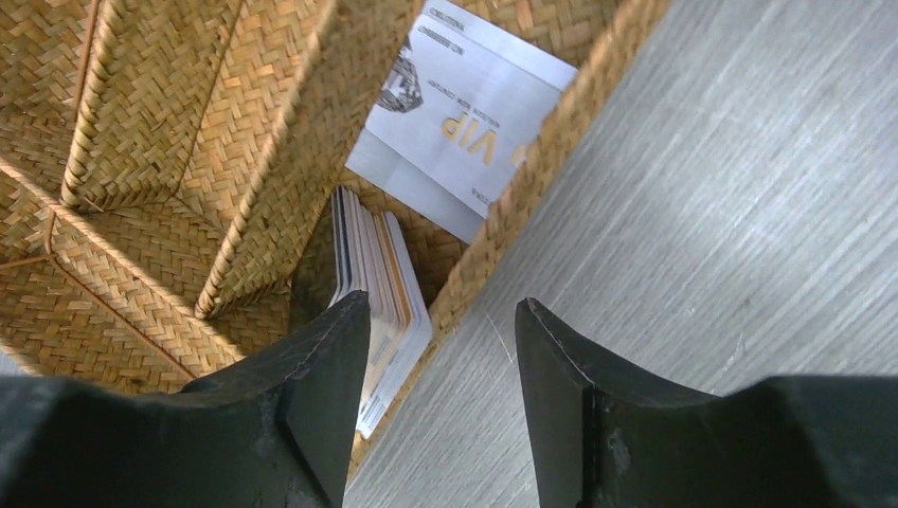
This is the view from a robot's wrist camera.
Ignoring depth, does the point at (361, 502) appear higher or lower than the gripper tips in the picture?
lower

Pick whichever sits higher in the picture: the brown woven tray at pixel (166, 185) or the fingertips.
the brown woven tray at pixel (166, 185)

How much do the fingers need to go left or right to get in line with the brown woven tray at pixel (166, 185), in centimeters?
15.3 centimeters left

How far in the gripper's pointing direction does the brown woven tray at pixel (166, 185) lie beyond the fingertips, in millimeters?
104 millimeters

